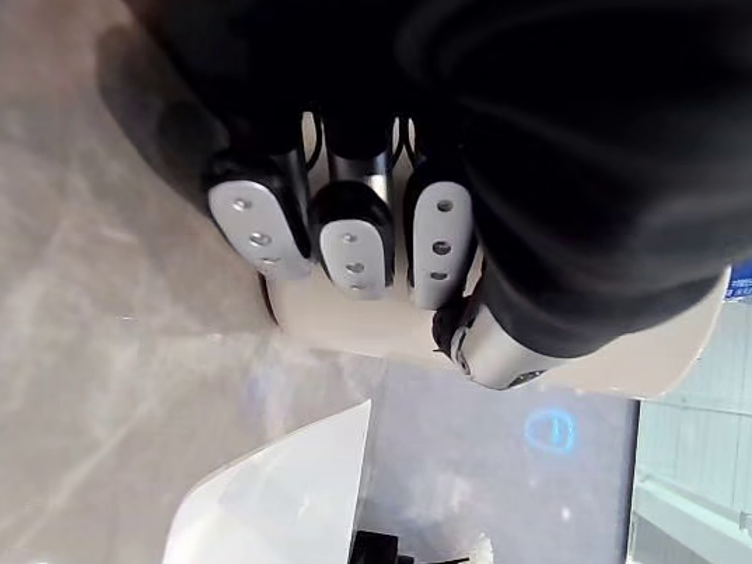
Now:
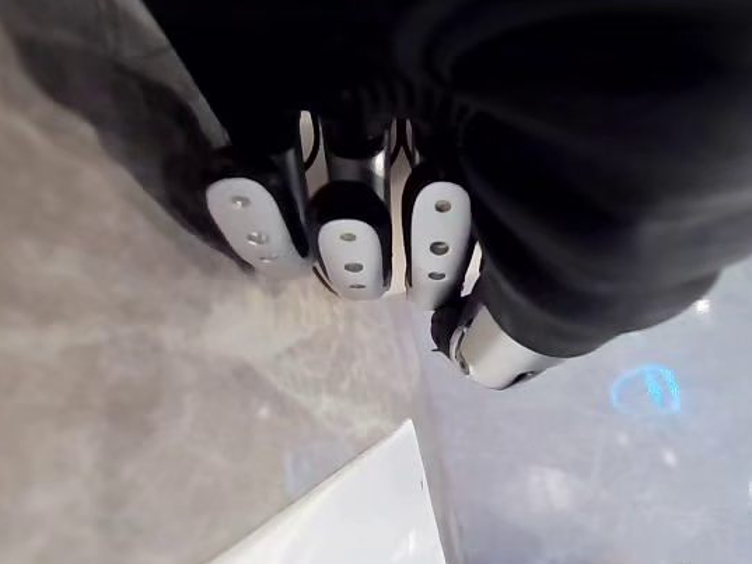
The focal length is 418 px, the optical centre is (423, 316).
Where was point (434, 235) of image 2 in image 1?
moved
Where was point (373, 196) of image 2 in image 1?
on the gripper
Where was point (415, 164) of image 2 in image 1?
on the gripper
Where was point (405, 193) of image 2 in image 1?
on the gripper
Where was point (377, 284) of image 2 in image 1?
on the gripper
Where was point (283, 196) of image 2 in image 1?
on the gripper
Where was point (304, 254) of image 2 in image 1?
on the gripper
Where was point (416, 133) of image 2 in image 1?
on the gripper
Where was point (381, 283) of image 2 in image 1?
on the gripper
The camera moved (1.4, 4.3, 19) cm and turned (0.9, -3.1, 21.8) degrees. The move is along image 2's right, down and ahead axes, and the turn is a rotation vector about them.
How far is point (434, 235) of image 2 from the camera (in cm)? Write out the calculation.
In image 1: it moved, so can't triangulate
Estimated depth ≈ 9.1 cm
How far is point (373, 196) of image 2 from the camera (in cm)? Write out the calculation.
In image 1: it moves with the camera, so can't triangulate
Estimated depth ≈ 9.4 cm
